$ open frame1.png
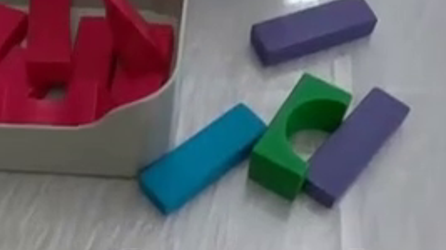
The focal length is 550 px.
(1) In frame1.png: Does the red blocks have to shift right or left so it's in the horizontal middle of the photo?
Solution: right
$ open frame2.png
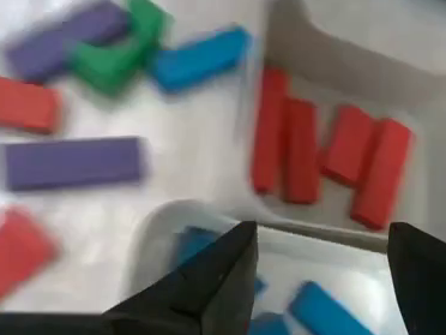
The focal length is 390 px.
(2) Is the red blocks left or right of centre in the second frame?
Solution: right
